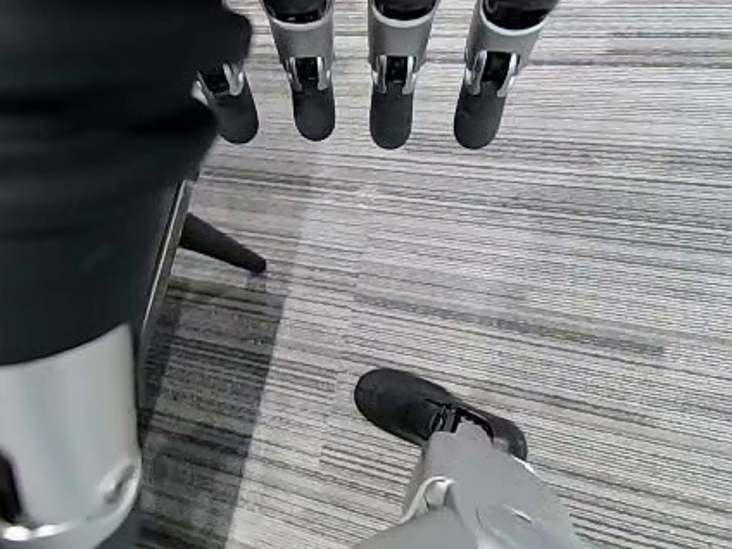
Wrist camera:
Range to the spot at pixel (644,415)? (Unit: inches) About 21.2 inches.
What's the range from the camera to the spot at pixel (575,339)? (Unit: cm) About 56.4 centimeters.
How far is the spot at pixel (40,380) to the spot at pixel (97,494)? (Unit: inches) About 0.9 inches.
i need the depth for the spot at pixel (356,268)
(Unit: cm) About 63.4 centimeters.
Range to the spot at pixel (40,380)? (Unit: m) About 0.072 meters.
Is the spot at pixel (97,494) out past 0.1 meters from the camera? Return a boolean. False
